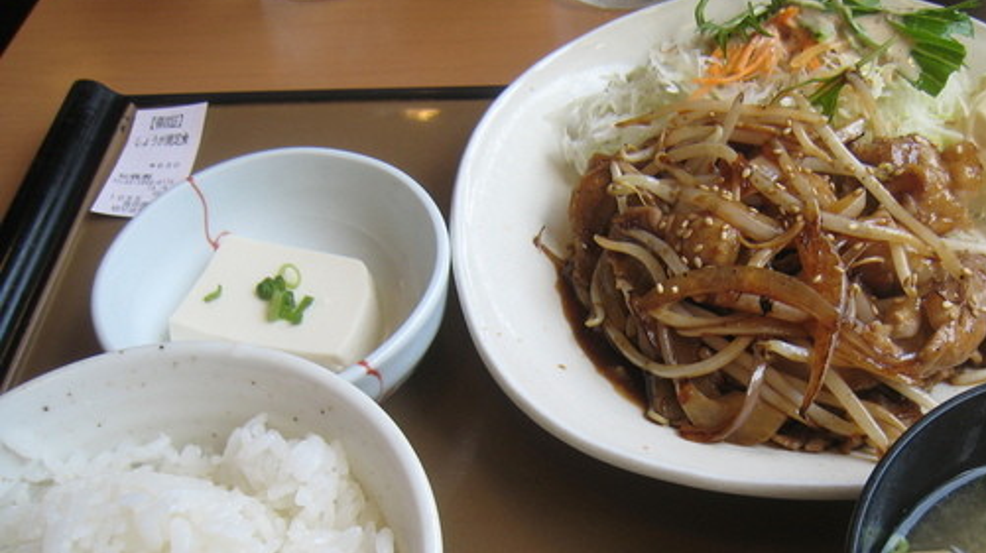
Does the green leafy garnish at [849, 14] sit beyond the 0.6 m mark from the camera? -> no
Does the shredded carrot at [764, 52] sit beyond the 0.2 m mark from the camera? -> yes
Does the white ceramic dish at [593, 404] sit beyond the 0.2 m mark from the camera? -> yes
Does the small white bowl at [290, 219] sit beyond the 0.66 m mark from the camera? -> no
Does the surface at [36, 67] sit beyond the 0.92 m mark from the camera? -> no
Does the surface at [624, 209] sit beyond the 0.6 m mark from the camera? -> no
